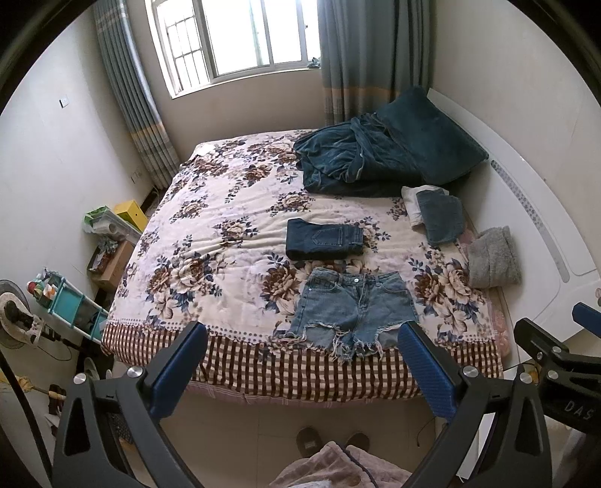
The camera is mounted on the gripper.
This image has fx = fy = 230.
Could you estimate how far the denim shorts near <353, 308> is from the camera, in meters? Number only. 0.591
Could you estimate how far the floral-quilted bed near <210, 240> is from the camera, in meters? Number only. 0.787
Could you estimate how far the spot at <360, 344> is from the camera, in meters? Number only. 0.510
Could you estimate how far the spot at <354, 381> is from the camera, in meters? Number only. 0.474
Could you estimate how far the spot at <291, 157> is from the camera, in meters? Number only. 1.063
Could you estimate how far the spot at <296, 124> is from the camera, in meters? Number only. 1.368
